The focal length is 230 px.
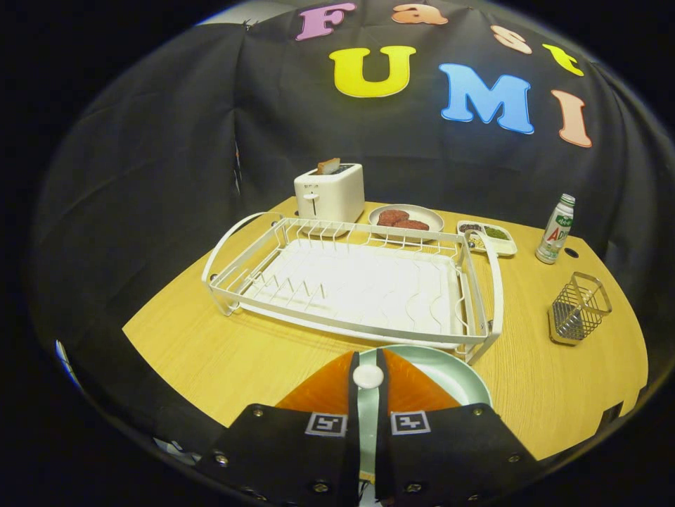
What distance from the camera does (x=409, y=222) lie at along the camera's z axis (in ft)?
1.90

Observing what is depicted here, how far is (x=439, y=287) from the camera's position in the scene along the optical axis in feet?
1.20

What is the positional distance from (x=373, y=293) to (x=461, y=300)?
5.79 inches

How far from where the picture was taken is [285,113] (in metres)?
0.77

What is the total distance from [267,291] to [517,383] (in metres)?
0.42

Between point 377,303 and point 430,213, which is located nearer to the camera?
point 377,303

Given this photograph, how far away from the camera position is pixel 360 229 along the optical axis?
1.533 feet

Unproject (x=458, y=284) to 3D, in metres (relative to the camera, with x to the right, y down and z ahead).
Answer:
(0.217, 0.063, 0.370)

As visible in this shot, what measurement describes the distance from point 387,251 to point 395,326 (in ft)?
0.72

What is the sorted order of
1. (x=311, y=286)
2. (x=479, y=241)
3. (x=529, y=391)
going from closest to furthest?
(x=529, y=391) < (x=311, y=286) < (x=479, y=241)

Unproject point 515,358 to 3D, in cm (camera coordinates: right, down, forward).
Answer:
(22.9, 15.9, 20.5)

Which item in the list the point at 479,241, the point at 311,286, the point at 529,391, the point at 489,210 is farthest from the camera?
the point at 489,210

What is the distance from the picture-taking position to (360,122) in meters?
0.72

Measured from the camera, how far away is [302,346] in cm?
28.8

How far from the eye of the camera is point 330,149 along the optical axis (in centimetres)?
80.9

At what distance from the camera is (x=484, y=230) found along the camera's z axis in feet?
1.70

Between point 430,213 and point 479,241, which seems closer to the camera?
point 479,241

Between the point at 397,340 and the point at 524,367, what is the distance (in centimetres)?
18.4

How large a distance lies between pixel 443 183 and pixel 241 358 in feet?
2.71

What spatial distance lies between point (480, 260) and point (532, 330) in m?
0.23

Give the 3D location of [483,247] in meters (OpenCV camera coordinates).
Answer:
(0.330, -0.019, 0.450)

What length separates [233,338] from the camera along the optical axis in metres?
0.30
